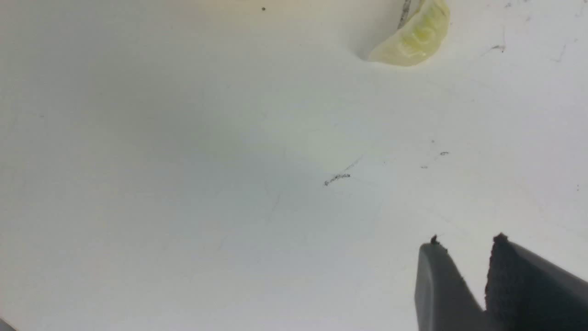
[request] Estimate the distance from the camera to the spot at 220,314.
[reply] 10.1 inches.
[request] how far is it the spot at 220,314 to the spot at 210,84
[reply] 6.2 inches.
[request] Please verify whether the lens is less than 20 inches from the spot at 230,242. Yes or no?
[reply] Yes.
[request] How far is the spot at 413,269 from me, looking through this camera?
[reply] 9.1 inches.
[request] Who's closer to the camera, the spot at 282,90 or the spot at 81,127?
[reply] The spot at 282,90.
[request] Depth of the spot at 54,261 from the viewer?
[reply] 11.9 inches.
